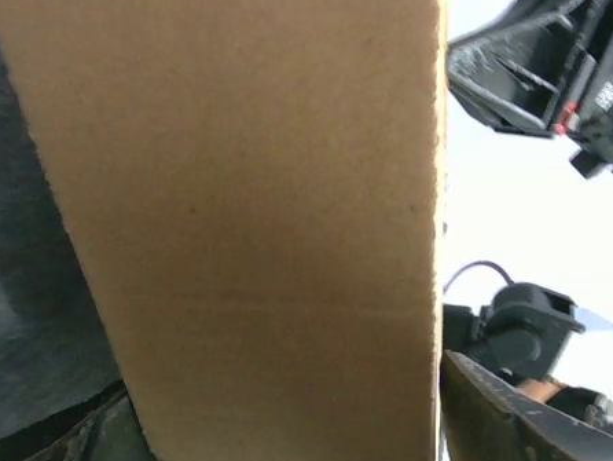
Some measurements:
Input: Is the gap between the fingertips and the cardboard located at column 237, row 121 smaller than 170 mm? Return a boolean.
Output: True
